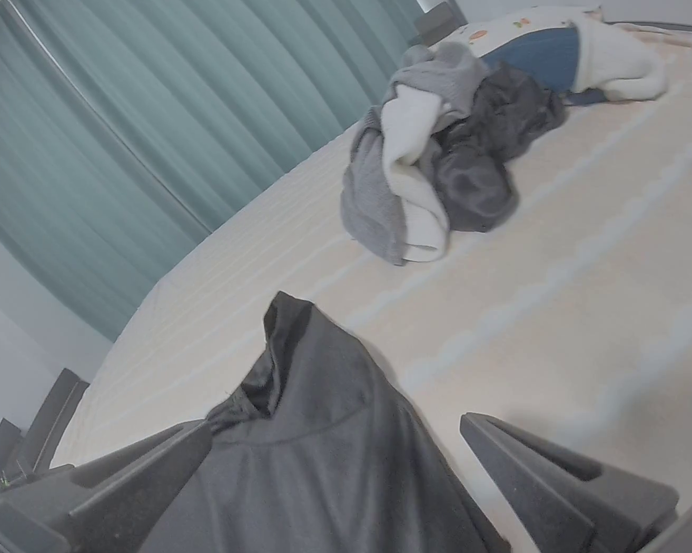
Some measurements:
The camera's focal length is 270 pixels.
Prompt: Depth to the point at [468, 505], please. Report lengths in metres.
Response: 0.094

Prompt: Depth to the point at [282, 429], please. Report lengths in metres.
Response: 0.181

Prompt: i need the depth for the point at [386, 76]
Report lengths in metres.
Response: 1.272

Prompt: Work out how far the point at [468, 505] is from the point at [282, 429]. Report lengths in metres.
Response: 0.135

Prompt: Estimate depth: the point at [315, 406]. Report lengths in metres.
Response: 0.182

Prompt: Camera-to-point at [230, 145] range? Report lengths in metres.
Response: 1.331

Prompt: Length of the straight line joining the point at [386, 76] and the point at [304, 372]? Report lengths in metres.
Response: 1.585

